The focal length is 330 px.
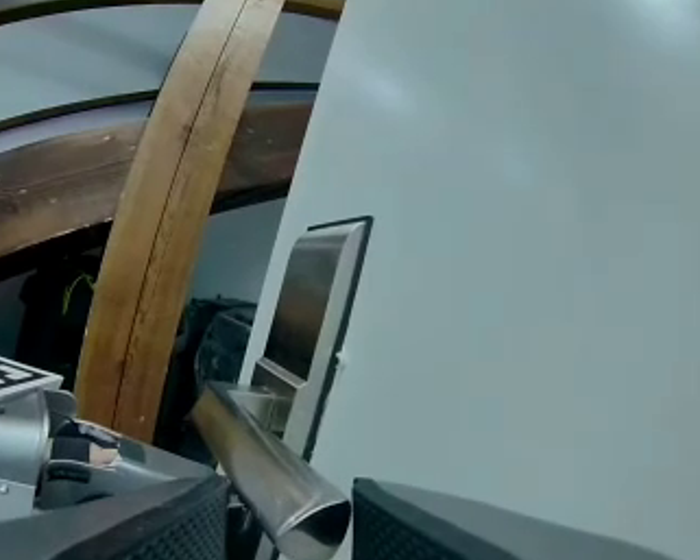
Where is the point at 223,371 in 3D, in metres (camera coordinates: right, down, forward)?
(-0.402, 0.291, 0.972)

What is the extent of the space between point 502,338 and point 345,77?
0.905 feet

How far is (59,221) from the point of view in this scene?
1.628 ft

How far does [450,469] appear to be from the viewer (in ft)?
0.38

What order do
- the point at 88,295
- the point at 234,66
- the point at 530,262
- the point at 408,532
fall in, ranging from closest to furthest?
the point at 408,532
the point at 530,262
the point at 234,66
the point at 88,295

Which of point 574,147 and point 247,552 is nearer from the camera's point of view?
point 574,147

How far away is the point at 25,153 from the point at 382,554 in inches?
31.35

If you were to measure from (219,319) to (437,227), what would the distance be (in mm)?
1082

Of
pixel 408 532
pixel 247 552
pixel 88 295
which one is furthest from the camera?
pixel 88 295

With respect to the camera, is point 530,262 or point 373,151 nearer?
point 530,262

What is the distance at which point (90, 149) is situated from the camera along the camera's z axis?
0.53 m

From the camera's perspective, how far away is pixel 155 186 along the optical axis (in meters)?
0.49

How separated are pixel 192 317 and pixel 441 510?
4.065 feet

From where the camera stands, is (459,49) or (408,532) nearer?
(408,532)

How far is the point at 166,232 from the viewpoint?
1.678 feet

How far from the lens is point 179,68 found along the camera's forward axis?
0.51 metres

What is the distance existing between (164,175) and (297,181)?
34.5 centimetres

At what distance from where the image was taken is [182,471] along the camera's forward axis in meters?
0.16

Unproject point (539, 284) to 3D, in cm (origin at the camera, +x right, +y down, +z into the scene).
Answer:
(6.9, 0.0, 11.6)

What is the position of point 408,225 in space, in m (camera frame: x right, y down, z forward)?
(0.031, -0.029, 0.177)

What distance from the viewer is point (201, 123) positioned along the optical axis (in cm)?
54.3

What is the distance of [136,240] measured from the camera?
47.7 centimetres

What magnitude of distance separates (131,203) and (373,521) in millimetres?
570
